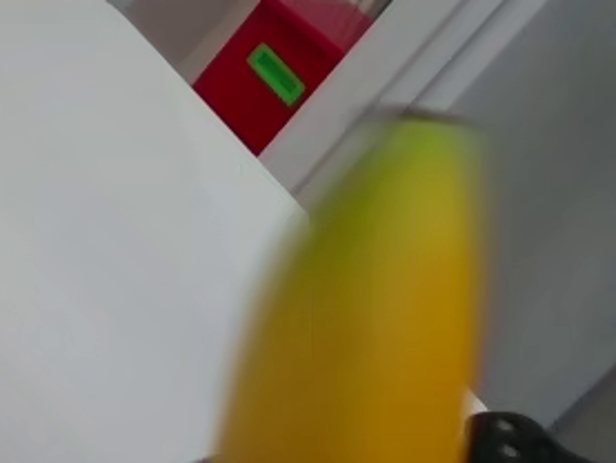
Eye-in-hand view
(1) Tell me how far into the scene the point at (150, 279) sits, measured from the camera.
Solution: around 54.4 cm
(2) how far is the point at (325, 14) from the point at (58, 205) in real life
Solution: around 127.7 cm
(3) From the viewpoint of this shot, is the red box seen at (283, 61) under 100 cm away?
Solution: no
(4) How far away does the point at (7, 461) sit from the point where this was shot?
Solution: around 39.3 cm
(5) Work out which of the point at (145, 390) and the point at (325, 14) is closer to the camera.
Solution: the point at (145, 390)
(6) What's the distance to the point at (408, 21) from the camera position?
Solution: around 151.7 cm
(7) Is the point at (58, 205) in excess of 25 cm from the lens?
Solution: yes
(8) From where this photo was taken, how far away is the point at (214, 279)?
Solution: around 58.8 cm
